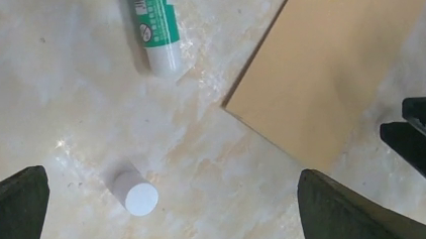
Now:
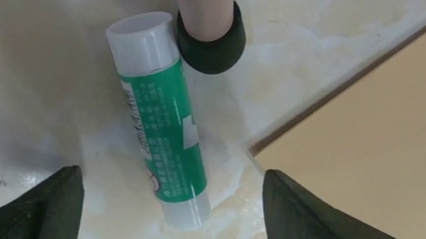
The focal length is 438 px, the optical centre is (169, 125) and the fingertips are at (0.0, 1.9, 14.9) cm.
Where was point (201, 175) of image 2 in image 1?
[177, 29]
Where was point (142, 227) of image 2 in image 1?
[135, 89]
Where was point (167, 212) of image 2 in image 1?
[153, 59]
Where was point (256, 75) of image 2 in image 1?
out of view
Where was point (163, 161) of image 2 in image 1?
[154, 12]
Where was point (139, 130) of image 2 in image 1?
out of view
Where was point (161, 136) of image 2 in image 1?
out of view
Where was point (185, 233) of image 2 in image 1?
[163, 96]
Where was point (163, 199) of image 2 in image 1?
[152, 45]
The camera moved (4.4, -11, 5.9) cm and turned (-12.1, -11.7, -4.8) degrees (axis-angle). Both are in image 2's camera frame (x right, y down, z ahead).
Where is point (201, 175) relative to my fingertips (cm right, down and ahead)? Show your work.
Same point in image 1: (177, 29)
Lens distortion: small
With the camera's turn undone = (177, 29) rotated by (12.1, 11.7, 4.8) degrees = (285, -74)
Disparity in y = -74 - 175 = -249 px
Pixels from centre = -74 - 125 = -199 px
Depth = (focal length * move down - pixels from centre * move ahead) / disparity = (438 * (-11) - (-199) * 5.9) / (-249) = (-4818 - (-1174.1)) / (-249) = -3643.9 / (-249) = 14.6 cm
Right of the camera = (x - centre x) * depth / focal length = (201 - 169) * 14.6 / 438 = 1.1 cm
Down from the camera = (y - centre y) * depth / focal length = (175 - 125) * 14.6 / 438 = 1.7 cm
From the fingertips = (right, down, depth) - fingertips = (1.1, 1.7, 14.6) - (0.0, 1.9, 14.9) = (1.1, -0.2, -0.3) cm
Between the fingers? yes
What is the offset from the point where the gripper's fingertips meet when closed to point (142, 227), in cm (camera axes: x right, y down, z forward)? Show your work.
Same point in image 1: (135, 89)
Lens distortion: small
With the camera's turn undone = (135, 89) rotated by (12.1, 11.7, 4.8) degrees = (233, -7)
Disparity in y = -7 - 227 = -234 px
Pixels from centre = -7 - 125 = -132 px
Depth = (focal length * move down - pixels from centre * move ahead) / disparity = (438 * (-11) - (-132) * 5.9) / (-234) = (-4818 - (-778.8)) / (-234) = -4039.2 / (-234) = 17.3 cm
Right of the camera = (x - centre x) * depth / focal length = (142 - 169) * 17.3 / 438 = -1.1 cm
Down from the camera = (y - centre y) * depth / focal length = (227 - 125) * 17.3 / 438 = 4.0 cm
From the fingertips = (right, down, depth) - fingertips = (-1.1, 4.0, 17.3) - (0.0, 1.9, 14.9) = (-1.1, 2.1, 2.4) cm
Between the fingers? no
